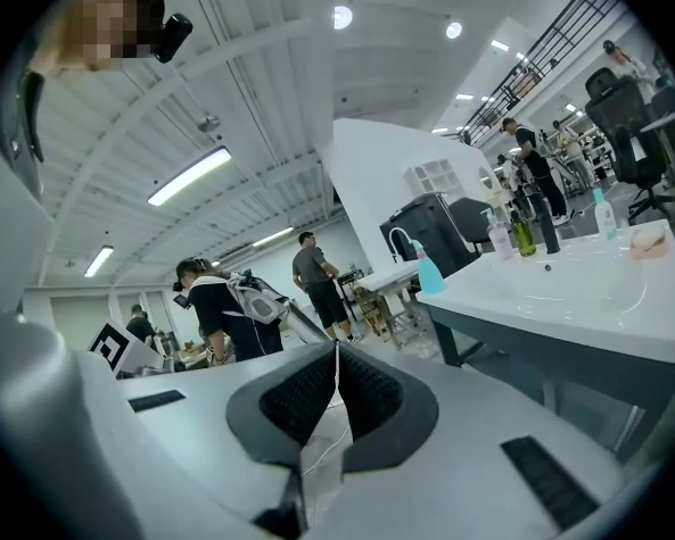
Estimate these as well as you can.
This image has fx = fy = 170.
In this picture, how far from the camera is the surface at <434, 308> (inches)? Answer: 20.9 in
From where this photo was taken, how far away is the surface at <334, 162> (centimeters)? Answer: 199.3 cm
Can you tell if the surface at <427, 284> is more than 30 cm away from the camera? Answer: yes
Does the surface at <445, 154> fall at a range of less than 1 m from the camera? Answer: no
